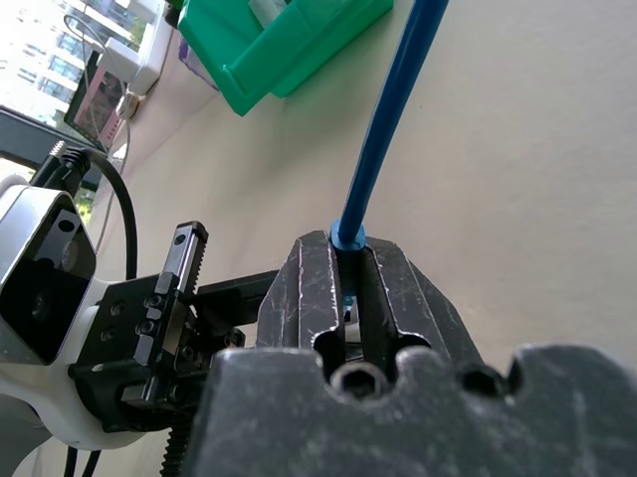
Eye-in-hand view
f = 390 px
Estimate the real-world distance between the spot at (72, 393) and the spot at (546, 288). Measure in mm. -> 163 millimetres
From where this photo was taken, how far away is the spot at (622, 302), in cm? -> 10.1 centimetres
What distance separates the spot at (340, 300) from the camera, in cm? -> 7.0 centimetres
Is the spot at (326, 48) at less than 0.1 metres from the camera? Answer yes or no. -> No
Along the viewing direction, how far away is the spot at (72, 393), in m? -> 0.139 metres
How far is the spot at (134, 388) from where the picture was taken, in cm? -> 13.2 centimetres
